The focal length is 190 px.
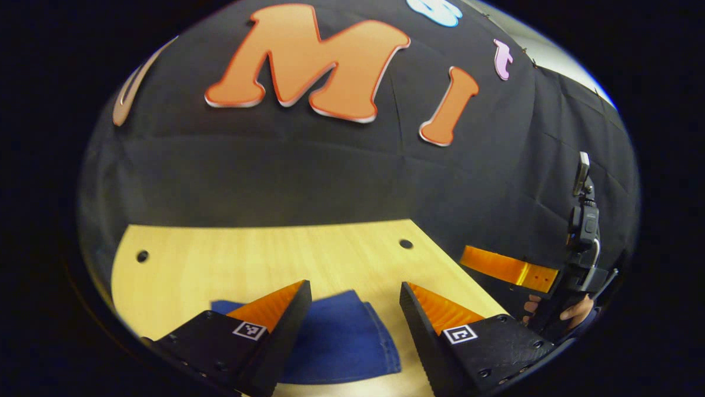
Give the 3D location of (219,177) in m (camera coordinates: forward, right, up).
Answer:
(0.390, -0.338, 0.065)

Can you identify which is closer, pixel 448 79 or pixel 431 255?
pixel 448 79

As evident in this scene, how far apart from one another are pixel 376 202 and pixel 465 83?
1.654 feet

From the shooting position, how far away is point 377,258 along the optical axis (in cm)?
55.0

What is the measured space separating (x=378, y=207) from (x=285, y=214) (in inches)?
12.00

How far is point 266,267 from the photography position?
1.475 ft

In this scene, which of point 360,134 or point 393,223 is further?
point 393,223

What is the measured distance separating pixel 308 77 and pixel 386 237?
599 millimetres

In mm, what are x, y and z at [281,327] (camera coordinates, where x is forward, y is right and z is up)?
(76, -41, -81)

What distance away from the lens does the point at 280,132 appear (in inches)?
14.77

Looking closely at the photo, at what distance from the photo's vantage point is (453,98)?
0.37 metres

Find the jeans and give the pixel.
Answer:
[341,337]

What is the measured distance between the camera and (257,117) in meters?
0.33

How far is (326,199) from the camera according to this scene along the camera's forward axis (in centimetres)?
56.4

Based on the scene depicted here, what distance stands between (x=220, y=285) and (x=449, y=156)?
2.461 feet

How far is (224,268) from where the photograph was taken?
1.289 feet

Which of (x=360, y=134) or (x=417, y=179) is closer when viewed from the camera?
(x=360, y=134)

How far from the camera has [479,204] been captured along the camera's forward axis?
64.1cm
